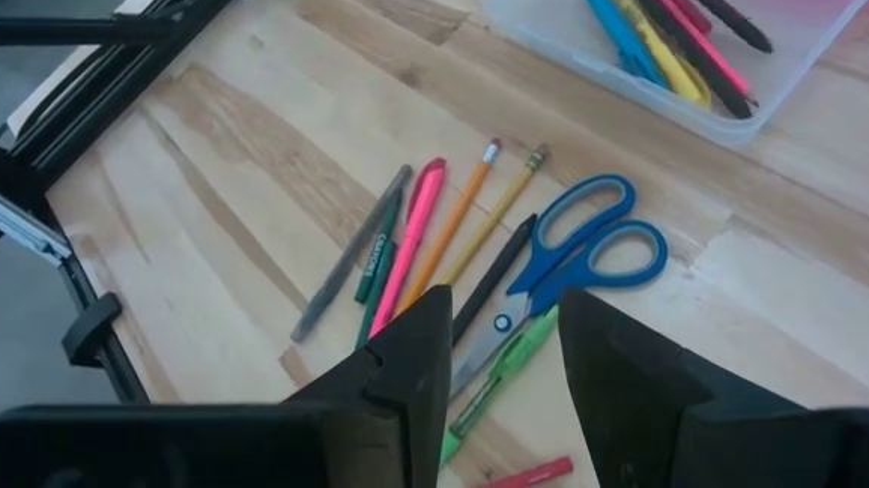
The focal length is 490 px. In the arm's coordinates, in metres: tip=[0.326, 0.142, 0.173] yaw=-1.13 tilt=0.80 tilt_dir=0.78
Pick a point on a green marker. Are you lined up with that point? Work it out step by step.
Green marker: at (387, 230)
Where the gripper would land if it went straight down: (586, 374)
Error right in the image: about -0.133 m
Error up in the image: about 0.103 m
Image right, in the arm's axes = (cos(yaw), sin(yaw)) = (cos(-1.13), sin(-1.13)) = (0.427, -0.904)
Image up, in the arm's axes = (-sin(yaw), cos(yaw)) = (0.904, 0.427)
Move = error right * image right + error up * image up = -0.133 * (0.427, -0.904) + 0.103 * (0.904, 0.427) = (0.036, 0.164) m
Goal = tip + move = (0.326, 0.142) + (0.036, 0.164) = (0.362, 0.306) m
Distance to move = sqrt(0.036^2 + 0.164^2) = 0.168 m
Lined up (within 0.02 m)? 0.168 >= 0.02, so no
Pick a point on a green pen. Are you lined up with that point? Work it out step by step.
Green pen: at (526, 343)
Where the gripper would land if it went straight down: (586, 374)
Error right in the image: about -0.032 m
Error up in the image: about 0.018 m
Image right, in the arm's axes = (cos(yaw), sin(yaw)) = (cos(-1.13), sin(-1.13)) = (0.427, -0.904)
Image up, in the arm's axes = (-sin(yaw), cos(yaw)) = (0.904, 0.427)
Move = error right * image right + error up * image up = -0.032 * (0.427, -0.904) + 0.018 * (0.904, 0.427) = (0.003, 0.037) m
Goal = tip + move = (0.326, 0.142) + (0.003, 0.037) = (0.329, 0.179) m
Distance to move = sqrt(0.003^2 + 0.037^2) = 0.037 m
Lined up (within 0.02 m)? 0.037 >= 0.02, so no
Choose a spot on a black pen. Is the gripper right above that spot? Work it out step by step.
Black pen: at (740, 29)
Where the gripper would land if it went straight down: (586, 374)
Error right in the image: about 0.118 m
Error up in the image: about 0.213 m
Image right, in the arm's axes = (cos(yaw), sin(yaw)) = (cos(-1.13), sin(-1.13)) = (0.427, -0.904)
Image up, in the arm's axes = (-sin(yaw), cos(yaw)) = (0.904, 0.427)
Move = error right * image right + error up * image up = 0.118 * (0.427, -0.904) + 0.213 * (0.904, 0.427) = (0.243, -0.016) m
Goal = tip + move = (0.326, 0.142) + (0.243, -0.016) = (0.569, 0.126) m
Distance to move = sqrt(0.243^2 + (-0.016)^2) = 0.244 m
Lined up (within 0.02 m)? 0.244 >= 0.02, so no
